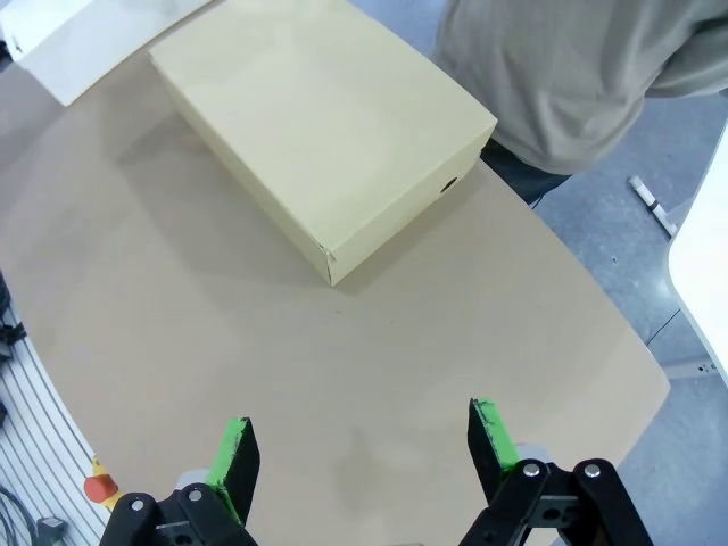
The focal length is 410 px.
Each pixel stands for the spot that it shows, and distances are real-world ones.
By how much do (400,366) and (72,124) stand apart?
0.596m

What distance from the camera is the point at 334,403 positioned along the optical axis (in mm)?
419

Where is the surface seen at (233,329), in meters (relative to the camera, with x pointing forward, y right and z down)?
(0.433, -0.139, 0.051)

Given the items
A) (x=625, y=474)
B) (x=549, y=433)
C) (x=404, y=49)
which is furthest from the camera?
(x=625, y=474)

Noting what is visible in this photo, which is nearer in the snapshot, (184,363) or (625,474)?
(184,363)

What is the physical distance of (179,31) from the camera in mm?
384

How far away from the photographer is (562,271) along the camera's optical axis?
0.460 metres

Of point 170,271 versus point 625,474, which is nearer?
point 170,271

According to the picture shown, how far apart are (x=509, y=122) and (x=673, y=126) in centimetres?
185.6

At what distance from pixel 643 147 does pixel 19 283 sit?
222.3 centimetres

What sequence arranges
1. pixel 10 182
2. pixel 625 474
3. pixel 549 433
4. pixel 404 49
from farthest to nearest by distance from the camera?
pixel 625 474, pixel 10 182, pixel 549 433, pixel 404 49

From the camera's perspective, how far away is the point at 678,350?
1332 millimetres

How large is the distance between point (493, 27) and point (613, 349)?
0.452 meters

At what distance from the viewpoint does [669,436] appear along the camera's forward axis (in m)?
1.249

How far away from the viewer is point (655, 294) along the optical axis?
1.386 meters

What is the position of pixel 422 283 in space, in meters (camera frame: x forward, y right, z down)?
(0.451, 0.067, 0.001)

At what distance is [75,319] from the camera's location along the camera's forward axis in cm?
42.9

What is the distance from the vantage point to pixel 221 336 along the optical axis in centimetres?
43.1

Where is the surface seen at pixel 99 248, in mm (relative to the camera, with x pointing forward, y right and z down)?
(449, -332, -44)

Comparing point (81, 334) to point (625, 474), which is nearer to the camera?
point (81, 334)

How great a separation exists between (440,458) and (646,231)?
1.587 metres

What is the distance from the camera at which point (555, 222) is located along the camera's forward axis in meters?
1.435

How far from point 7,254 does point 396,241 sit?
56.0 cm
